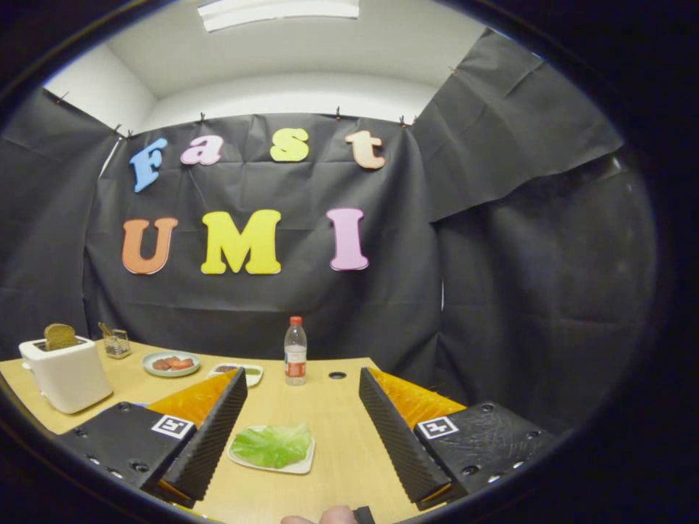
A string stretched from the spot at (204,200) to the spot at (188,402) would measure 44.2 inches.
The spot at (486,176) and the spot at (212,214) sit about 45.7 inches from each other.
The scene depth at the spot at (204,200) is 36.3 inches.
The picture puts the spot at (191,247) at a depth of 34.8 inches.
Measured from the camera, the farther of the spot at (342,223) and the spot at (218,367) is the spot at (342,223).
A string stretched from the spot at (342,223) to the spot at (218,367) would measure 32.6 inches.
The scene depth at the spot at (212,214) is 36.5 inches.
